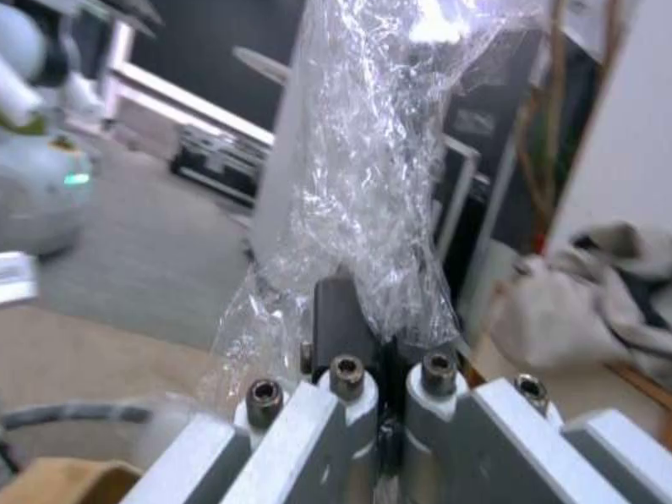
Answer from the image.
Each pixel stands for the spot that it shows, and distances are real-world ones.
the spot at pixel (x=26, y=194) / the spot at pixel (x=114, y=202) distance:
0.775 m
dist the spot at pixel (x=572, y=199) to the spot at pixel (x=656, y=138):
0.269 m
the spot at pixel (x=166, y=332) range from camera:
1.128 m
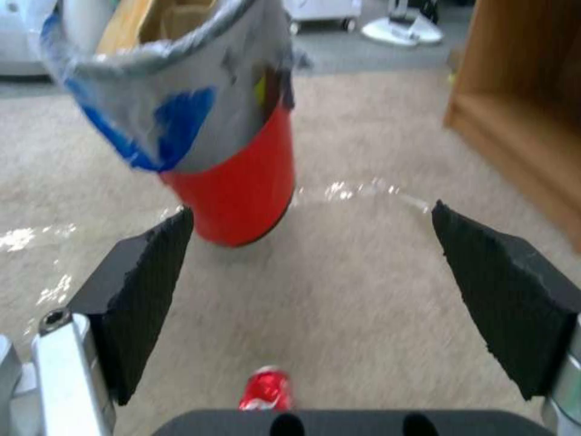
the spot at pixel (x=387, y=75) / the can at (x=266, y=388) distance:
0.965 m
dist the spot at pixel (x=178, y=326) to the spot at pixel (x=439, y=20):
1.701 m
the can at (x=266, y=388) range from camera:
0.324 m
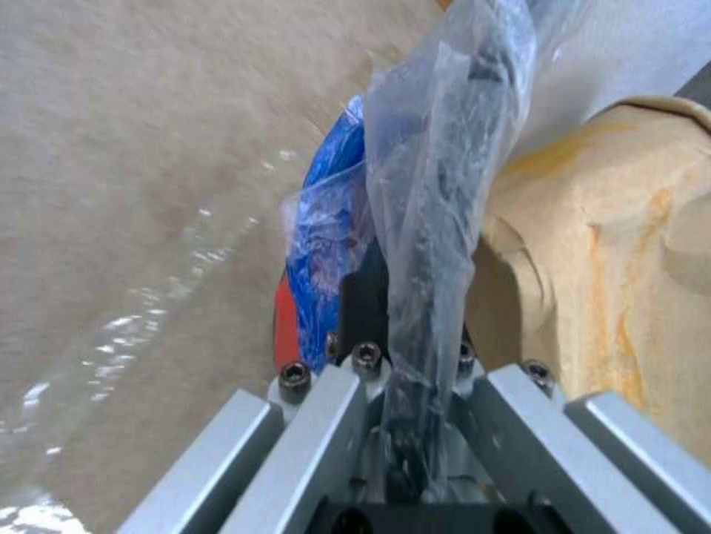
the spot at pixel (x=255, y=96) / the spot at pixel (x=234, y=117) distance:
0.042 m
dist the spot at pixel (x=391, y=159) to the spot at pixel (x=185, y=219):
0.322 m
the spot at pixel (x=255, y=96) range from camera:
0.467 m
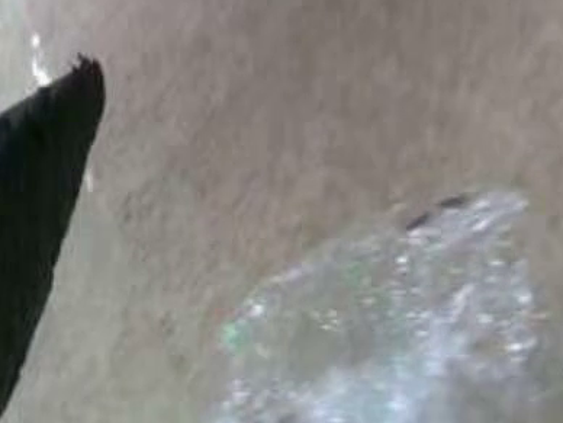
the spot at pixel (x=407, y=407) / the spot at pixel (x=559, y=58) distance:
0.130 m
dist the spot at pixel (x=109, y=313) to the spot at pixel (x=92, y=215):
0.051 m
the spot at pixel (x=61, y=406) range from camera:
0.342 m
